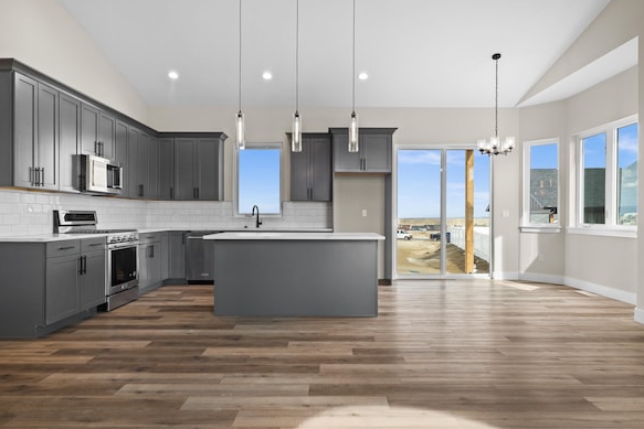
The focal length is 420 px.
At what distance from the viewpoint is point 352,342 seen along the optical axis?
145 inches

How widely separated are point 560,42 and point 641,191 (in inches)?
100

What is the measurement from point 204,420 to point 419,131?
629 cm

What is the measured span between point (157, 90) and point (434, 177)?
498 cm

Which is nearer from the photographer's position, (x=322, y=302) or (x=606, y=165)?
(x=322, y=302)

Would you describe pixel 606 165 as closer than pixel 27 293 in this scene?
No

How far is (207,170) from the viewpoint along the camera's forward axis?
7.06 m

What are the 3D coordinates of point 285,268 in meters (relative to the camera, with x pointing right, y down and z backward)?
(-0.41, 0.62, -4.71)

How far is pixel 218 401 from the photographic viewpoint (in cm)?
249

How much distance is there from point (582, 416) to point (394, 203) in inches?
206

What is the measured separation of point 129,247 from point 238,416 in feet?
12.7

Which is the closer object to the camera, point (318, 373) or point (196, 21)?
point (318, 373)

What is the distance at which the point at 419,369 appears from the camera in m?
3.02

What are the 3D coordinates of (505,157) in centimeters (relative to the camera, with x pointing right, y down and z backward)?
(323, -101, -734)

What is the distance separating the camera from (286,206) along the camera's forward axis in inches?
290

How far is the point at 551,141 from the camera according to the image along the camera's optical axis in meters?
7.05

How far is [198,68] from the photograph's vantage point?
6.46 m

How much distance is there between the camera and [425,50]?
604cm

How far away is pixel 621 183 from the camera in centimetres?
586

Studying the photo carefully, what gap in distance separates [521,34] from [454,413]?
5.26 meters

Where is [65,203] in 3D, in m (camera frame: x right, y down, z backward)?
(-3.18, -0.14, -5.18)

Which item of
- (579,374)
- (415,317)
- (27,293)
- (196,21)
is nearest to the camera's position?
(579,374)

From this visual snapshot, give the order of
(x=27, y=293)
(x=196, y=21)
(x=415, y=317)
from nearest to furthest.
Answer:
(x=27, y=293) → (x=415, y=317) → (x=196, y=21)
